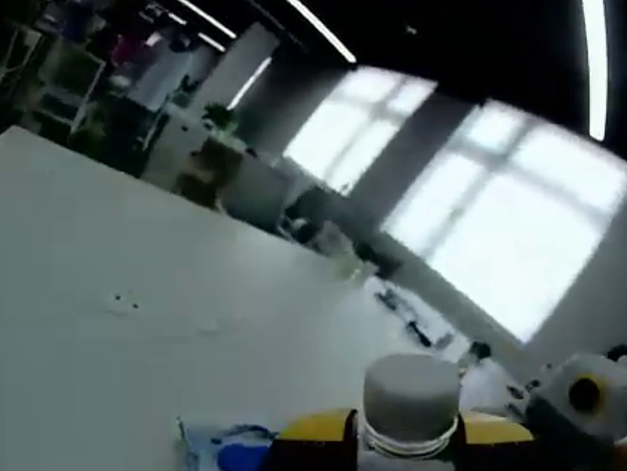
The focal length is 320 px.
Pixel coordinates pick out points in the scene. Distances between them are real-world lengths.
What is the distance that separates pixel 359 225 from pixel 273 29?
4.387 m

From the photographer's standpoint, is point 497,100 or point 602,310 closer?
point 602,310

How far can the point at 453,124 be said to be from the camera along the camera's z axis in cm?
295.2

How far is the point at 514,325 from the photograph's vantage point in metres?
1.975

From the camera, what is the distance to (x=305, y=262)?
1212 mm

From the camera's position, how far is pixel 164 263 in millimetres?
606

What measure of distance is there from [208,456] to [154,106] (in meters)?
2.666

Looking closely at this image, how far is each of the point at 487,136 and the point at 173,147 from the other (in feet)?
9.875

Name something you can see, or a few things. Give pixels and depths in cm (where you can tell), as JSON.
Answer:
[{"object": "blue packet", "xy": [226, 455], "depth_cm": 29.1}, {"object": "cap", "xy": [411, 395]}]

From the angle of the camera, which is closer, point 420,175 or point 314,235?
point 314,235

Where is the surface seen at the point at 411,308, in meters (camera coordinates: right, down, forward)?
(0.500, 0.376, 1.541)

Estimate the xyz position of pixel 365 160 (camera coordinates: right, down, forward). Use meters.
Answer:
(0.567, -0.869, 3.569)

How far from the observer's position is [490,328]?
2090 mm

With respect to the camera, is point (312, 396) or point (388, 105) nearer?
point (312, 396)

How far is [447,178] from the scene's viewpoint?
2.800 metres

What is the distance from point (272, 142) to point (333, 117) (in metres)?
1.193

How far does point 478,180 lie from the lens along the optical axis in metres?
2.580

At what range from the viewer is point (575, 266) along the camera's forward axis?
1783 millimetres
